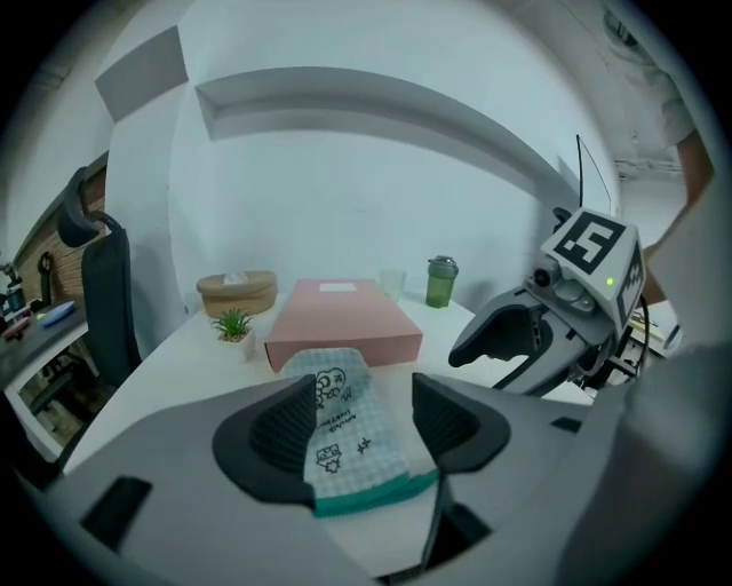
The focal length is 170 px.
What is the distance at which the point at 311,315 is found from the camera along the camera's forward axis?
301 millimetres

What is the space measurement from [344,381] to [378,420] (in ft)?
0.184

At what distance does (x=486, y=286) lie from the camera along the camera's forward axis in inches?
33.04

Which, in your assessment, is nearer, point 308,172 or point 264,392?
point 264,392

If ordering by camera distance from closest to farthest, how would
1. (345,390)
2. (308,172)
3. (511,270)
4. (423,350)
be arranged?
(345,390)
(423,350)
(308,172)
(511,270)

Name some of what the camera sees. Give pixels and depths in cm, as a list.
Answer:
- pouch (340, 424): 15.8 cm

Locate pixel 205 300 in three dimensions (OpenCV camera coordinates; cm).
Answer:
(-41.2, 2.0, 35.4)

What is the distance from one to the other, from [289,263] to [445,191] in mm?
690

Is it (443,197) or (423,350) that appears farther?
(443,197)

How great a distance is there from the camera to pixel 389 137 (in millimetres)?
513

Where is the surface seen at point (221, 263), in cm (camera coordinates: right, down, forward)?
(-54.4, -11.0, 54.2)

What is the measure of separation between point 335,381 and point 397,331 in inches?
5.20

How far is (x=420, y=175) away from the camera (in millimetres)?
585

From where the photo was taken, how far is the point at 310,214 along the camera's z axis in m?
0.561

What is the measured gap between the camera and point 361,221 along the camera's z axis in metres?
0.606

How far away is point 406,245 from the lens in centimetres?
67.1

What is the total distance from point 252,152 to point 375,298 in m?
0.652

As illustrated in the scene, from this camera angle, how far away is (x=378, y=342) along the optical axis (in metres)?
0.251
